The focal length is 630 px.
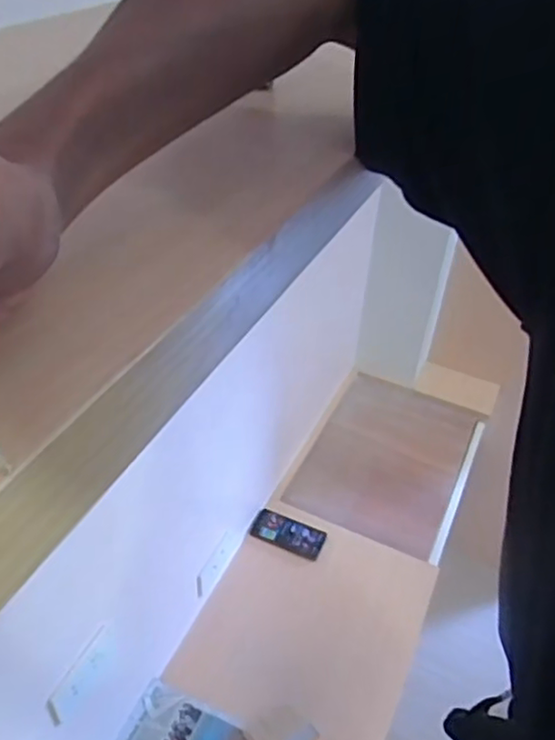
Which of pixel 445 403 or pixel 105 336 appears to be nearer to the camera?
pixel 105 336

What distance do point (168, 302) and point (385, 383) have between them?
1.610m

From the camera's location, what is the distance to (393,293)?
1.629 m

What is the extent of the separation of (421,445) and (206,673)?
74.3 cm

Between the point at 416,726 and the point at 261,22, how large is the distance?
189.9 cm

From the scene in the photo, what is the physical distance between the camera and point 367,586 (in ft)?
4.461

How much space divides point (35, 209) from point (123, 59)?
109mm

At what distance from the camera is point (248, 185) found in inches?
12.24

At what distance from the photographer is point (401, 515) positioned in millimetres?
1428

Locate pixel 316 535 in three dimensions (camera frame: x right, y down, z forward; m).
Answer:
(0.087, 0.362, 1.390)

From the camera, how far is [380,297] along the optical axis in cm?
163.9

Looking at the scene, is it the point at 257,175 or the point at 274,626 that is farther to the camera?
the point at 274,626

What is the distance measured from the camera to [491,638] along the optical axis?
1955 mm

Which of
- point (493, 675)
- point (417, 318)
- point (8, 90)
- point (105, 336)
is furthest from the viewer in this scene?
point (493, 675)

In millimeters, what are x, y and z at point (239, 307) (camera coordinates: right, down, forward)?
(-16, -27, 268)

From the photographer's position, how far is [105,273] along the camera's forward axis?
0.242 metres

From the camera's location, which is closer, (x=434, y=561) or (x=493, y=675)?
(x=434, y=561)

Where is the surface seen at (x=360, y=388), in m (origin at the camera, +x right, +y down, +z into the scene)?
(0.235, 0.052, 1.785)

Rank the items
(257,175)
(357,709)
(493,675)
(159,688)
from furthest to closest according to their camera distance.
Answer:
(493,675) > (357,709) > (159,688) > (257,175)

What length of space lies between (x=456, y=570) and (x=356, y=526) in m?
0.670

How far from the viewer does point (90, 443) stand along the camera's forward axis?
0.197 metres

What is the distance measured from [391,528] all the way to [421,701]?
0.728 metres

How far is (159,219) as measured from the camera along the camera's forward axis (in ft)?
0.906
